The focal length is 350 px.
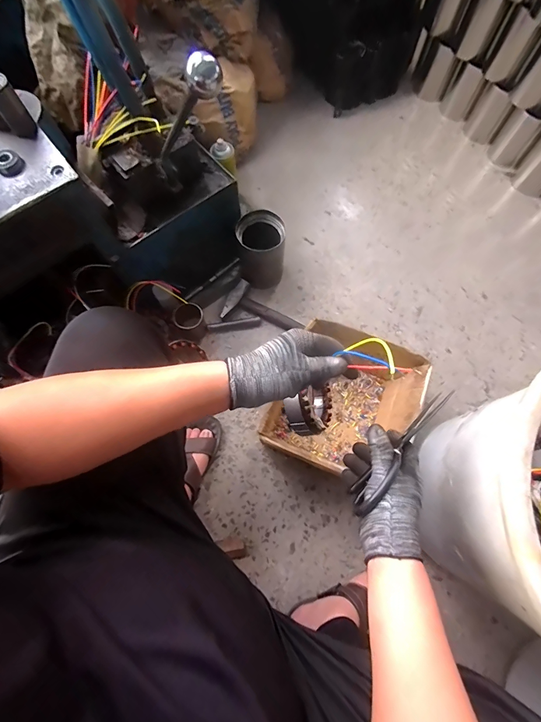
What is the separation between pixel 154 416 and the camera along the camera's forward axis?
0.350m

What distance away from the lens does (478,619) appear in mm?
738

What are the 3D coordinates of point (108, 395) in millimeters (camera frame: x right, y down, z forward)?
(-162, 35, 345)

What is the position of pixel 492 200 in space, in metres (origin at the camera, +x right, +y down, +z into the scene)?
(0.746, -0.540, 1.164)

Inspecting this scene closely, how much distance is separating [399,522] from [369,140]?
118.9 cm

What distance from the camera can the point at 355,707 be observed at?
350mm

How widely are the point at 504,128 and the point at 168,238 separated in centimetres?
108.4

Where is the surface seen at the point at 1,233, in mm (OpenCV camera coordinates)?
(-401, -190, 515)

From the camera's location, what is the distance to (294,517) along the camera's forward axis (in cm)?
78.3

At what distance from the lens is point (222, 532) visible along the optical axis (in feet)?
2.521

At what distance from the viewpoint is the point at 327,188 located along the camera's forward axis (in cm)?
105.9

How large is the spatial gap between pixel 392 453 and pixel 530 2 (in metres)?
1.206

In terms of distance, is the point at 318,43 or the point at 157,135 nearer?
the point at 157,135

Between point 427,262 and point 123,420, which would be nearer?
point 123,420

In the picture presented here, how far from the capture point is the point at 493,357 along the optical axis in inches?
36.82

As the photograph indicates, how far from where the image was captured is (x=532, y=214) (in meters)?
1.105

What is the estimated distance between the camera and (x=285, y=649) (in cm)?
40.1

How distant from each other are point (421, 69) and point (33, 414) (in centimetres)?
151.8

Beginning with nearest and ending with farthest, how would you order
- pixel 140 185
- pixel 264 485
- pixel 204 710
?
pixel 204 710 < pixel 140 185 < pixel 264 485

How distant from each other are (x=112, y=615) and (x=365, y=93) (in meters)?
1.575

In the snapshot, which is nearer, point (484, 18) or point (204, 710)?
point (204, 710)

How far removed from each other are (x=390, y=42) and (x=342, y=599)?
157.5 centimetres

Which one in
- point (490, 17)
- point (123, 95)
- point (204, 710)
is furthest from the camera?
point (490, 17)
